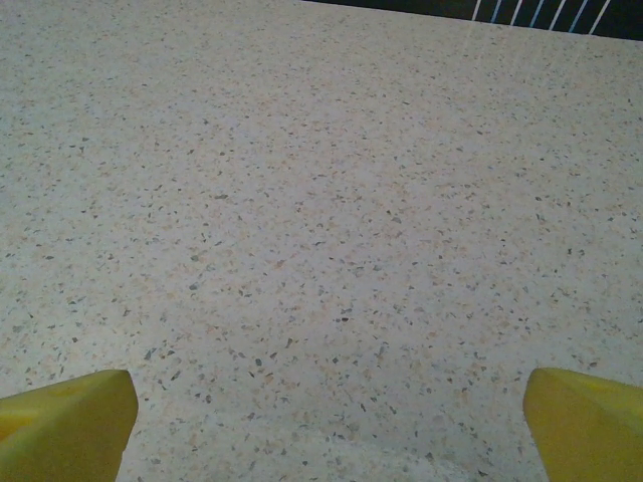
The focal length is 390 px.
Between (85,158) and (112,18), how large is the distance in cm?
20.2

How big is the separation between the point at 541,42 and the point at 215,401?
1.329 ft

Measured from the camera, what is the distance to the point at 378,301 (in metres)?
0.19

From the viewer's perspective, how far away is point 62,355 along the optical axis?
167 millimetres

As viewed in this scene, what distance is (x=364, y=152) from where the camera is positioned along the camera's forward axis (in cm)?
25.6

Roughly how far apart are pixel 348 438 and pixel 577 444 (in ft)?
0.30

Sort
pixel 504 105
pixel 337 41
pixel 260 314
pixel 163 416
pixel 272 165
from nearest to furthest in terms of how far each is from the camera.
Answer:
pixel 163 416 → pixel 260 314 → pixel 272 165 → pixel 504 105 → pixel 337 41

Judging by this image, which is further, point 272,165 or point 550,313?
point 272,165

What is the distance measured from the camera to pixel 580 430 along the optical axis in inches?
2.92

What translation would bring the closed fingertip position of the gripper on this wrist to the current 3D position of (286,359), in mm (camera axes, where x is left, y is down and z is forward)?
(17, 15, 76)

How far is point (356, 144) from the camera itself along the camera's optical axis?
261 millimetres

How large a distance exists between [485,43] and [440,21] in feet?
0.18

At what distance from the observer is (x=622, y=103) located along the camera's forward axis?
302 mm

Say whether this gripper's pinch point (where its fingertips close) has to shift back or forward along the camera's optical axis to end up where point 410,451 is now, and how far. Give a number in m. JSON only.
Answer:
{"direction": "forward", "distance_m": 0.056}

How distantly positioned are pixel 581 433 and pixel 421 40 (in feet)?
1.18

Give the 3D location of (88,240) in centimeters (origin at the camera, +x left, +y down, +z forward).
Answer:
(12.3, -0.2, 20.5)

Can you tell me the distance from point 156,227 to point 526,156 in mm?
235

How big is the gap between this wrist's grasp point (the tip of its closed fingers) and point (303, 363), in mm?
78

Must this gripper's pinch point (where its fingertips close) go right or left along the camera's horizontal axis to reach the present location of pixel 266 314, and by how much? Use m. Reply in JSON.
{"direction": "left", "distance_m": 0.027}

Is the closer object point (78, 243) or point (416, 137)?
point (78, 243)

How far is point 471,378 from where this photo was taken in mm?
167

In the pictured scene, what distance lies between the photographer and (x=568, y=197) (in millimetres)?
236

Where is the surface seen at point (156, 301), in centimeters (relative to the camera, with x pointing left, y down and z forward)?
(7.8, 2.7, 18.4)

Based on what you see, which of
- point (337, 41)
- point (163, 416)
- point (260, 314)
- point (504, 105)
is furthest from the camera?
point (337, 41)

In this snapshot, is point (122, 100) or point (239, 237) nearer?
point (239, 237)

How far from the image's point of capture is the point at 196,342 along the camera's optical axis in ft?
0.57

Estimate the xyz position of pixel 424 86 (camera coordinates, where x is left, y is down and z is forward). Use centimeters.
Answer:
(-8.0, -12.4, 30.7)
